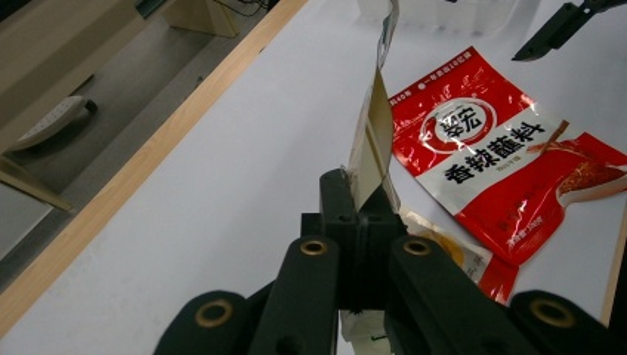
farther-by point (135, 161) vs the red pouch at (502, 173): 0.194 m.
closer to camera (point (221, 93) vs point (136, 46)): Point (221, 93).
depth to point (346, 241): 0.080 m.
camera proximity point (45, 151) vs point (537, 249): Point (537, 249).
point (22, 264) range from camera: 1.239 m.
